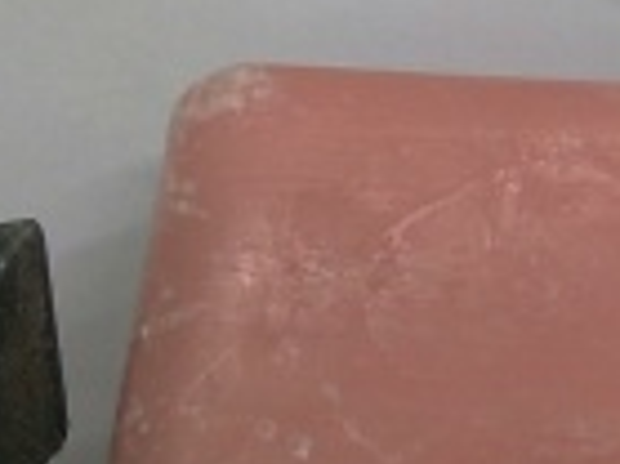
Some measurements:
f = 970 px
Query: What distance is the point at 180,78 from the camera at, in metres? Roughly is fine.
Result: 0.13 metres
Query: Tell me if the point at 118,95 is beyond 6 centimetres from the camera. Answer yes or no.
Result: yes
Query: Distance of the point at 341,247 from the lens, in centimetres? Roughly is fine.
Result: 9 centimetres
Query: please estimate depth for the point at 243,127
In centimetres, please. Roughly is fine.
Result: 9 centimetres
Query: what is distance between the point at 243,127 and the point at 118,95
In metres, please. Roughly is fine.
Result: 0.04 metres
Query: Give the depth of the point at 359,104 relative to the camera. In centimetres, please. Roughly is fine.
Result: 9 centimetres
